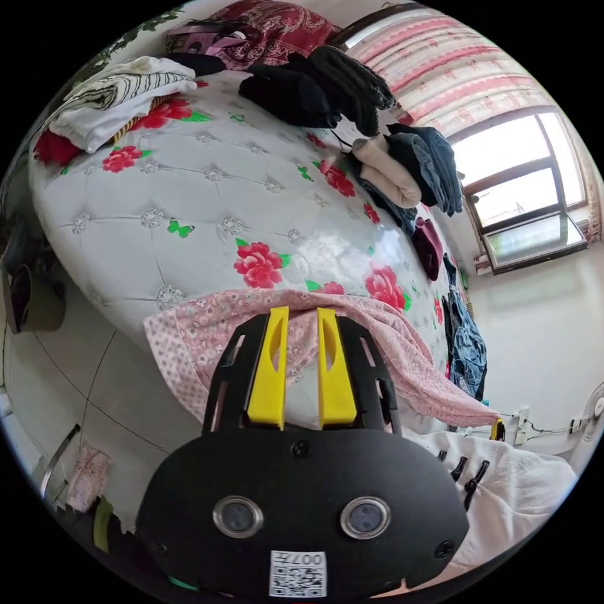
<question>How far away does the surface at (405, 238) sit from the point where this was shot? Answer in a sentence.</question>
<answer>The surface at (405, 238) lies at roughly 67.5 cm from the camera.</answer>
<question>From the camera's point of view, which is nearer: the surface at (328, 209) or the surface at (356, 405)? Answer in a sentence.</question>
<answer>Comparing the surface at (328, 209) and the surface at (356, 405), the smaller distance from the camera belongs to the surface at (356, 405).</answer>
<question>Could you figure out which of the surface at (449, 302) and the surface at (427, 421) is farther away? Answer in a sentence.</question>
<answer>Of the two, the surface at (449, 302) and the surface at (427, 421), the farther is the surface at (449, 302).</answer>
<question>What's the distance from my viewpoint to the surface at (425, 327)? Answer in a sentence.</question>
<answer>From where the picture was taken, the surface at (425, 327) is about 60.7 cm away.</answer>
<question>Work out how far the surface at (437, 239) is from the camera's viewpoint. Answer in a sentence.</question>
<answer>From the viewpoint of this photo, the surface at (437, 239) is 77.5 cm away.</answer>
